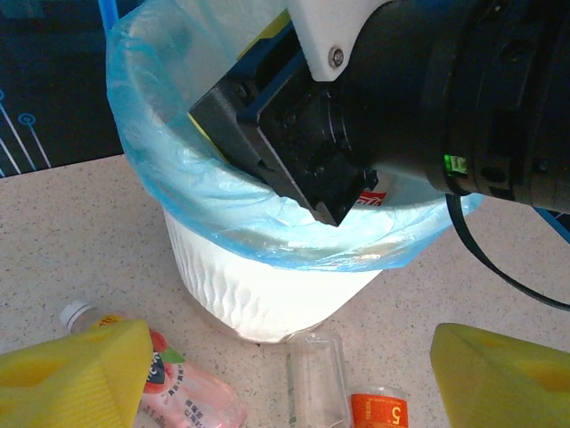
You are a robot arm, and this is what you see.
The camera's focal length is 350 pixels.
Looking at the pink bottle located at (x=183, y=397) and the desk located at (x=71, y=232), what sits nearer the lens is the pink bottle.
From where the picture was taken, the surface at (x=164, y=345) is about 34 centimetres away.
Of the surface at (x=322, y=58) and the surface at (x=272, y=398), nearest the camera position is the surface at (x=322, y=58).
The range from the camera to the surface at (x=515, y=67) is 7 centimetres.
